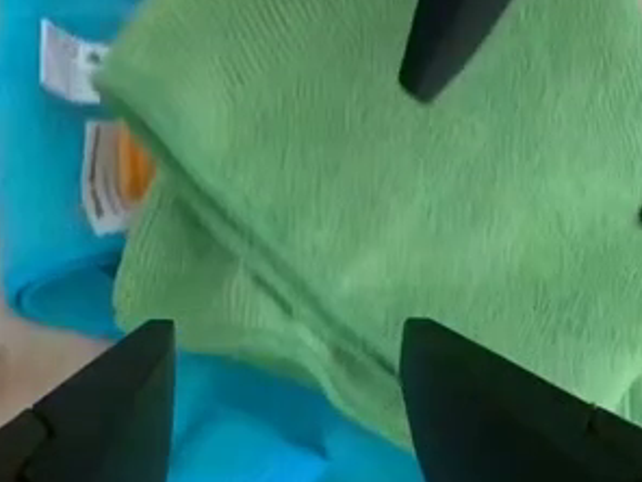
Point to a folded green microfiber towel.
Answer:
[415, 222]

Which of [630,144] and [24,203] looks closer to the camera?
[24,203]

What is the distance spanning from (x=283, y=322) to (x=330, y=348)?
16mm

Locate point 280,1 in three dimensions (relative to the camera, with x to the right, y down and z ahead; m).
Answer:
(-0.009, -0.052, 0.153)

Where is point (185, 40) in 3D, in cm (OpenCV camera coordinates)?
(-2.8, -4.2, 14.4)

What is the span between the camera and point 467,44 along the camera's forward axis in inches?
5.07

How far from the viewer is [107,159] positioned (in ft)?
0.641

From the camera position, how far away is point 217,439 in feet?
0.625

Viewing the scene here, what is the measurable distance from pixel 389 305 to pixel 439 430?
0.293ft

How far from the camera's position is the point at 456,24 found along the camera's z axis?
4.87 inches

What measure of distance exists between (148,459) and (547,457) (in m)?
0.044

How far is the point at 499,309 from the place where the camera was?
0.201 m

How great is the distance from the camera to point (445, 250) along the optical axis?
0.190m

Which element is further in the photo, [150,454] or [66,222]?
[66,222]

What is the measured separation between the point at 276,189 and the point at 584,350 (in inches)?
4.17

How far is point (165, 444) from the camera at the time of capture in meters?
0.093

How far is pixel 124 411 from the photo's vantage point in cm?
7.2

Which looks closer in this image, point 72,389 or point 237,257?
point 72,389
